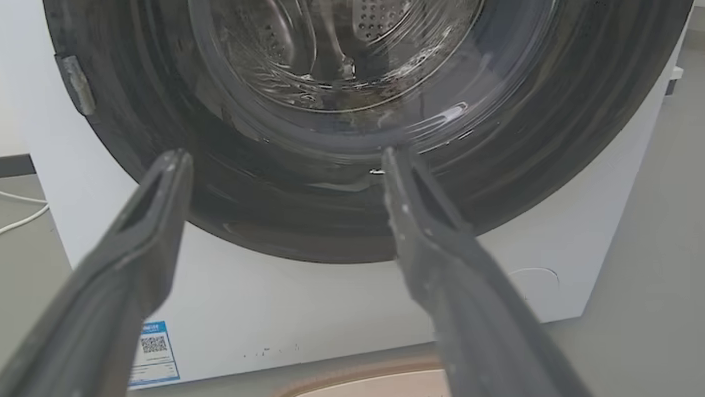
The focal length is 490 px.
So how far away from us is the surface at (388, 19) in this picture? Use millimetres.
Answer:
Roughly 467 millimetres
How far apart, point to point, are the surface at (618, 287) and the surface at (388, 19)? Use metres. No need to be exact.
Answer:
Roughly 0.59 metres
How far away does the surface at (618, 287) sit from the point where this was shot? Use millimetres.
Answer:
Roughly 811 millimetres
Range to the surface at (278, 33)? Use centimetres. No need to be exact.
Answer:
Roughly 45 centimetres
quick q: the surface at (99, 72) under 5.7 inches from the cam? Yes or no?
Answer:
No
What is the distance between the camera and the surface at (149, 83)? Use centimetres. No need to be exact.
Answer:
Roughly 37 centimetres
